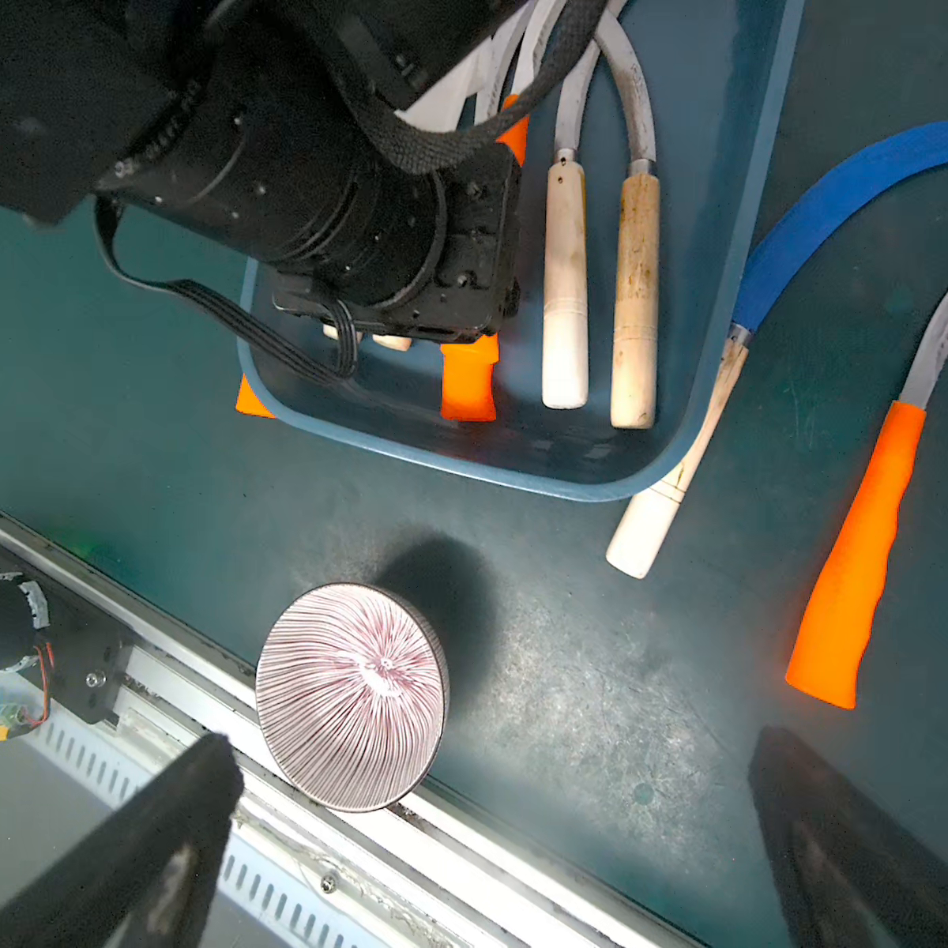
Question: If you push the orange-handled sickle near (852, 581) toward the centre of the photo, on which side of it are you, left or right?
Answer: right

Question: Going to the orange-handled sickle and then back again, does the gripper move rightward first, in the camera's view?
Answer: yes

